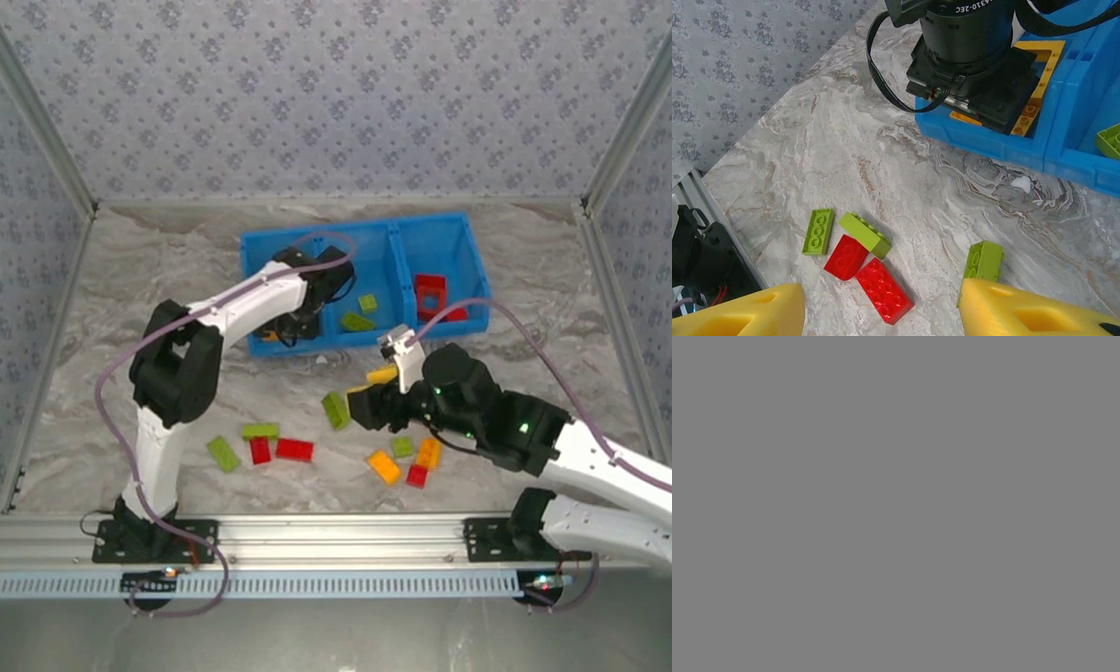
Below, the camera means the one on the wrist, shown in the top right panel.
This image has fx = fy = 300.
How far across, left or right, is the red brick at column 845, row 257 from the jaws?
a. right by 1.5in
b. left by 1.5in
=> b. left by 1.5in
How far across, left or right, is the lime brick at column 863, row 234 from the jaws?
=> Left by 0.7in
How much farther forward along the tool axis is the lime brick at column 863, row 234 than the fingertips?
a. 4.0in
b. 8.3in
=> b. 8.3in
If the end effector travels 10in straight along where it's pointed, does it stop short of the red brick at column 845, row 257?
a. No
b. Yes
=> a. No
